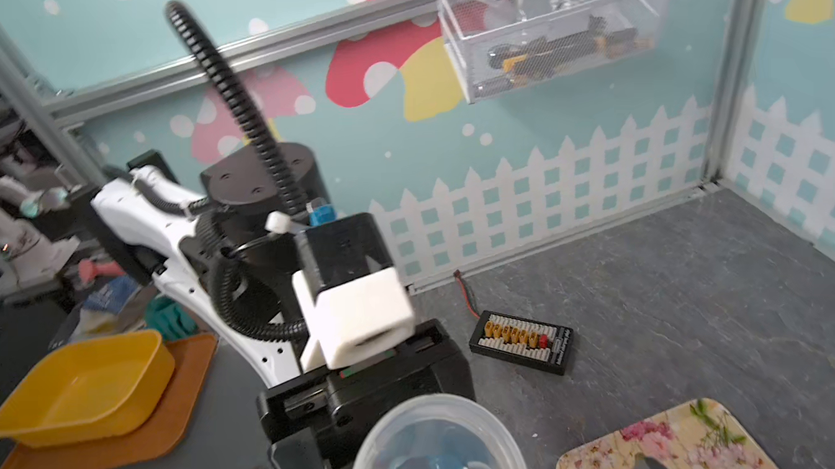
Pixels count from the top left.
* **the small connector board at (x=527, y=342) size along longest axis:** 0.145 m
